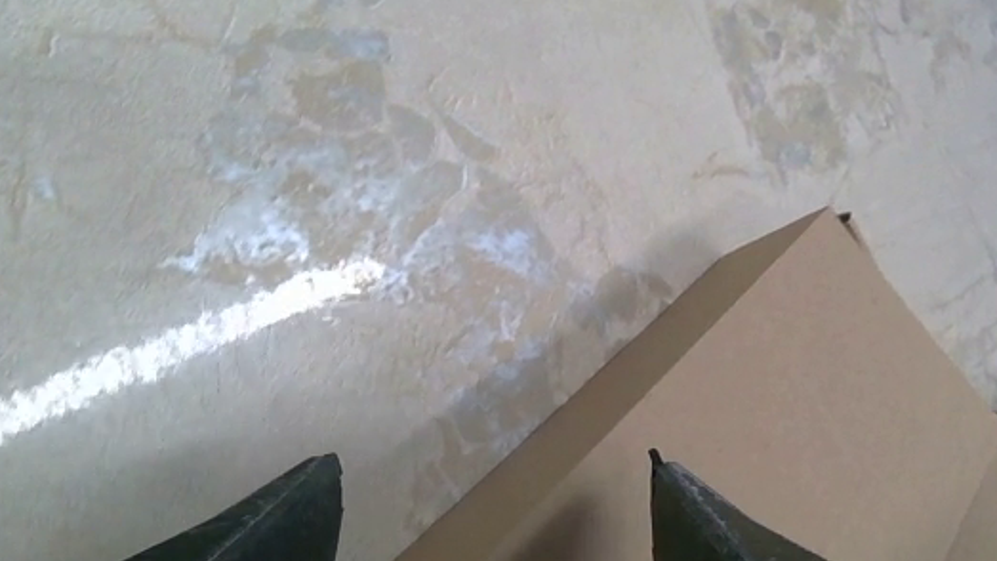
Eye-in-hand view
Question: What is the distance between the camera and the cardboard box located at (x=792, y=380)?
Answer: I'd estimate 8.0 in.

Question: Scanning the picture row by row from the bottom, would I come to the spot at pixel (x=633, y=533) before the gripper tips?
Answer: Yes.

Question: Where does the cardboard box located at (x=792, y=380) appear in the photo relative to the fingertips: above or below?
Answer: In the photo, the cardboard box located at (x=792, y=380) is above the fingertips.

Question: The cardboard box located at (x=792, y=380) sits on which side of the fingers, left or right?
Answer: right

